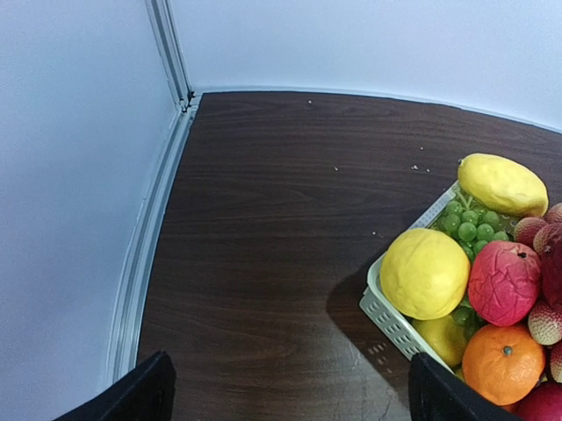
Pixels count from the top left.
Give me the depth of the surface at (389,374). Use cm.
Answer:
27.4 cm.
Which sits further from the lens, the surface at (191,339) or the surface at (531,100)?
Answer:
The surface at (531,100).
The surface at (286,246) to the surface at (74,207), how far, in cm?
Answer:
24.9 cm.
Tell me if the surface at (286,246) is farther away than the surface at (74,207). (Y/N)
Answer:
Y.
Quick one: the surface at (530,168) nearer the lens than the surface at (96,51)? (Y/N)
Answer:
N.
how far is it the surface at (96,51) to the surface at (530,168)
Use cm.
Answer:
72.1 cm.
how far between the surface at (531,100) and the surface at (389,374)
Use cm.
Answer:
65.2 cm.
